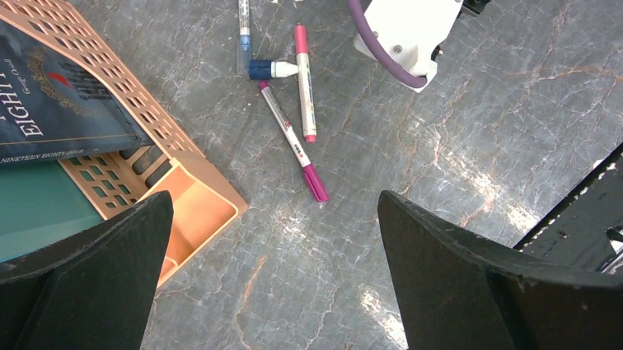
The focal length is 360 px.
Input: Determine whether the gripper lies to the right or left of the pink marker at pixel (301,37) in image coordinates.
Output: Left.
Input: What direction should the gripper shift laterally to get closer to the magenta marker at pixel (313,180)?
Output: Right.
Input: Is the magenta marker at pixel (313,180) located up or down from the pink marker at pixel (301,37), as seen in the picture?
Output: Down.
